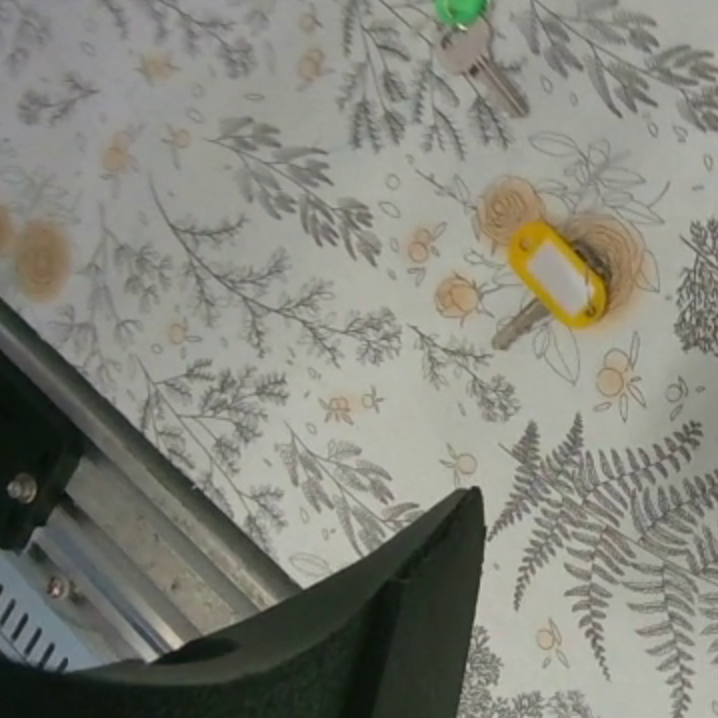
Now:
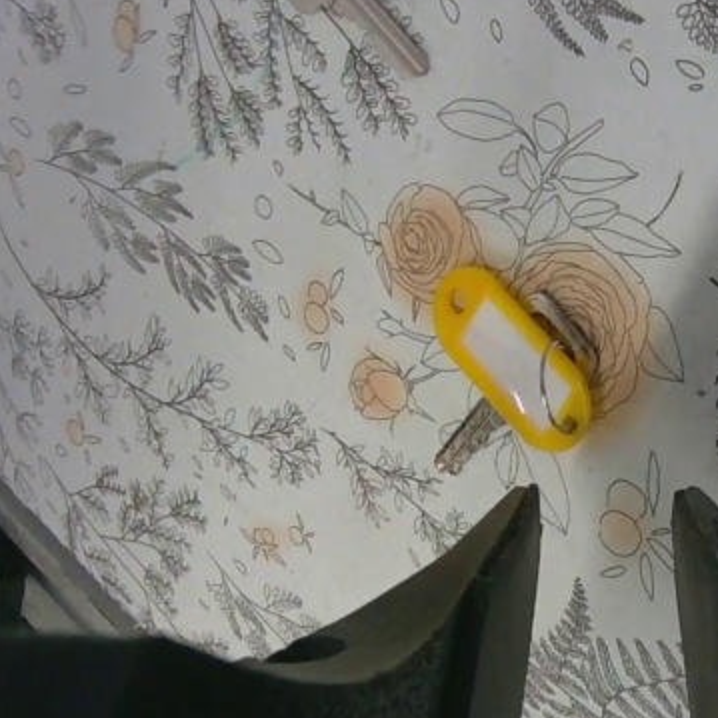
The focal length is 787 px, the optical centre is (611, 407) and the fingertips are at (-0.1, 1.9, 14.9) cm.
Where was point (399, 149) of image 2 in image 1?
[500, 155]
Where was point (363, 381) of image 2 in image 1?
[446, 292]
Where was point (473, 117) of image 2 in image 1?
[551, 142]
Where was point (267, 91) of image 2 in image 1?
[412, 114]
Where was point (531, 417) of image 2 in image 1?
[566, 308]
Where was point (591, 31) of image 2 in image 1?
[628, 106]
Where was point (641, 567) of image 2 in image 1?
[620, 402]
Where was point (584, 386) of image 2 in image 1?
[604, 290]
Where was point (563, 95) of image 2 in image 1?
[608, 136]
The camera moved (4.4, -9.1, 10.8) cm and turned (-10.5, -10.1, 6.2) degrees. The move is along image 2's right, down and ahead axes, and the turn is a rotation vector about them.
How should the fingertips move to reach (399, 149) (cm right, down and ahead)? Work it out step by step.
Match in image 1: (500, 155)
Lens distortion: small
Without the rotation = (500, 155) rotated by (10.5, 10.1, -6.2) degrees = (600, -4)
Parallax in x = 600 - 399 = 201 px
Pixels from centre = 600 - 611 = -11 px
Depth = (focal length * move right - pixels from centre * move ahead) / parallax = (787 * 4.4 - (-11) * 10.8) / 201 = (3462.8 - (-118.8)) / 201 = 3581.6 / 201 = 17.8 cm
Right of the camera = (x - centre x) * depth / focal length = (399 - 611) * 17.8 / 787 = -4.8 cm
Down from the camera = (y - centre y) * depth / focal length = (149 - 407) * 17.8 / 787 = -5.8 cm
Offset = (right, down, depth) - fingertips = (-4.8, -5.8, 17.8) - (-0.1, 1.9, 14.9) = (-4.7, -7.7, 2.9) cm
Between the fingers? no
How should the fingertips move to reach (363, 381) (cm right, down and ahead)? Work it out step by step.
Match in image 1: (446, 292)
Lens distortion: small
Without the rotation = (446, 292) rotated by (10.5, 10.1, -6.2) degrees = (564, 155)
Parallax in y = 155 - 381 = -226 px
Pixels from centre = 155 - 407 = -252 px
Depth = (focal length * move down - pixels from centre * move ahead) / parallax = (787 * (-9.1) - (-252) * 10.8) / (-226) = (-7161.7 - (-2721.6)) / (-226) = -4440.1 / (-226) = 19.6 cm
Right of the camera = (x - centre x) * depth / focal length = (363 - 611) * 19.6 / 787 = -6.2 cm
Down from the camera = (y - centre y) * depth / focal length = (381 - 407) * 19.6 / 787 = -0.6 cm
Offset = (right, down, depth) - fingertips = (-6.2, -0.6, 19.6) - (-0.1, 1.9, 14.9) = (-6.1, -2.5, 4.7) cm
Between the fingers? no
